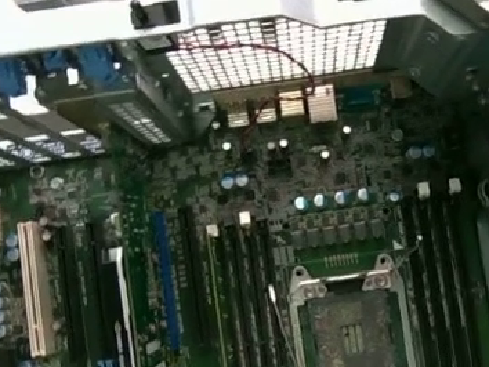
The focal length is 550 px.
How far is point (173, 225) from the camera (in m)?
0.361
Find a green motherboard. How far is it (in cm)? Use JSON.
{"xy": [293, 244], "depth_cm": 35.7}
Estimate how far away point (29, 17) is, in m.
0.215
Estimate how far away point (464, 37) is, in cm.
23.9
